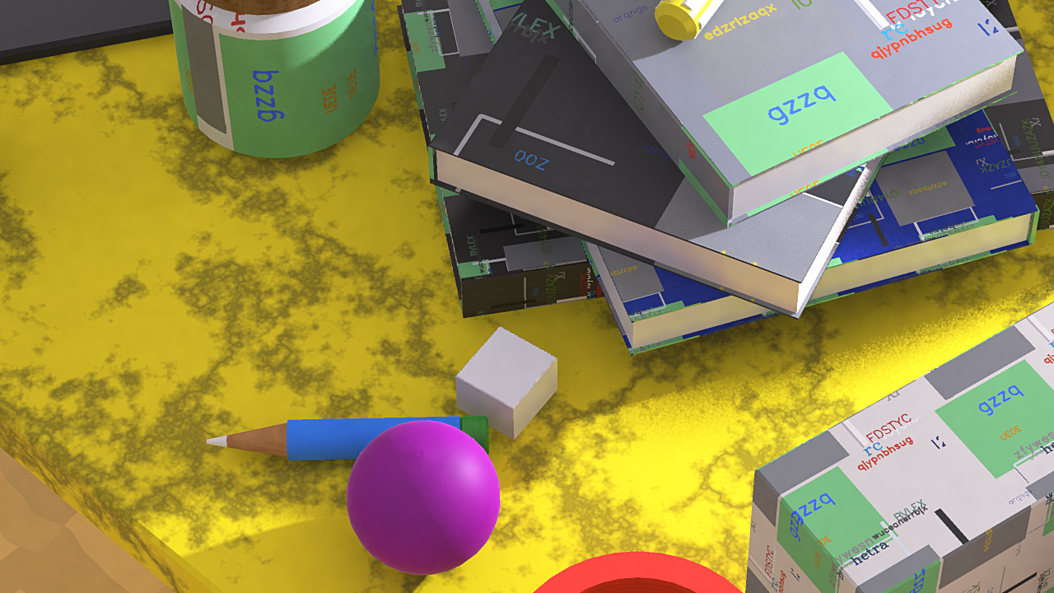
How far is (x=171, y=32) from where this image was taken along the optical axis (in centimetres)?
136.6

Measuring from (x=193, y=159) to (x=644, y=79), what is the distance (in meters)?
0.209

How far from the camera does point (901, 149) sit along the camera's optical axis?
1264 millimetres

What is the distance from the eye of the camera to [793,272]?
1.198 meters

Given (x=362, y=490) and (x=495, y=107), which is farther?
(x=495, y=107)

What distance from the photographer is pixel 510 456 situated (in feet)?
4.047

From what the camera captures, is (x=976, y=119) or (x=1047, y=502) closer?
(x=1047, y=502)

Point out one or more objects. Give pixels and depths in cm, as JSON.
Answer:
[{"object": "ball", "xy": [423, 497], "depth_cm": 116.0}]

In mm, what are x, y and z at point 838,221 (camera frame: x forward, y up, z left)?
(1227, 29, -118)

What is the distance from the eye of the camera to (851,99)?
1217 millimetres

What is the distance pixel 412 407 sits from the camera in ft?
4.095

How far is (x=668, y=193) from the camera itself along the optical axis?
122.2 cm

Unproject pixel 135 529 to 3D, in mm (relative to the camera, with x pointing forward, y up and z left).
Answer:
(1219, -88, 148)

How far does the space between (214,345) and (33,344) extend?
0.234 ft

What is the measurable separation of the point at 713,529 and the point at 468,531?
0.332ft

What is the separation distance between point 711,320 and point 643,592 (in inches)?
4.61

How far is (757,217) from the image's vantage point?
121.4cm

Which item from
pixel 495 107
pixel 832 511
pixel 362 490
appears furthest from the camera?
pixel 495 107
